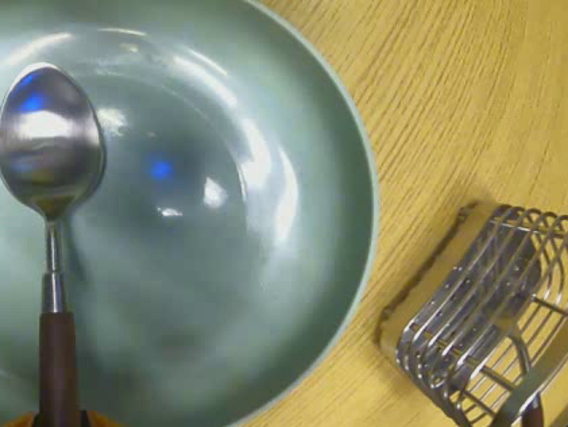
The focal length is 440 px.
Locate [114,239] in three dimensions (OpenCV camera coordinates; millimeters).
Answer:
(-68, 12, 169)

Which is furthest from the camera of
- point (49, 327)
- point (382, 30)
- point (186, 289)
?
point (382, 30)

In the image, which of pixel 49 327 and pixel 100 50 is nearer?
pixel 49 327

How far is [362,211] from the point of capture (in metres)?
0.174

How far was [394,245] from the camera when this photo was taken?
8.68 inches

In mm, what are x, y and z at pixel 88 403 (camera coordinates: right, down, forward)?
(-77, 95, 162)

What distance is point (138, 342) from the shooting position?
175 millimetres

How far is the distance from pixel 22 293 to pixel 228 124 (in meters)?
0.119

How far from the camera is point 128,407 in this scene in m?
0.166

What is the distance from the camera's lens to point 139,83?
164 millimetres

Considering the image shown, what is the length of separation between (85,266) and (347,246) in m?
0.108

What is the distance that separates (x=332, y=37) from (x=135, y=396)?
0.206 meters

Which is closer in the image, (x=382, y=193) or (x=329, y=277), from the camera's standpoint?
(x=329, y=277)

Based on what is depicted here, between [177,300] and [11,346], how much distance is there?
77 millimetres

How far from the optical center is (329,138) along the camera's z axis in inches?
6.92

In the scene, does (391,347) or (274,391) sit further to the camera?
(391,347)

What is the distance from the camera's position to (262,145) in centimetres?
18.2

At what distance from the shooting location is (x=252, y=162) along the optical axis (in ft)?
0.598

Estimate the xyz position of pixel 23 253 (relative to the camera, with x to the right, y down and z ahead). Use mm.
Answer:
(-105, 18, 156)

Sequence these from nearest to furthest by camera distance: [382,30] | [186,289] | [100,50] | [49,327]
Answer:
[49,327] < [100,50] < [186,289] < [382,30]

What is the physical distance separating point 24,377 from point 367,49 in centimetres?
23.7

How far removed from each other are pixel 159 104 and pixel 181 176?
0.034 m

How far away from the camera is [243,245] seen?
7.30 inches
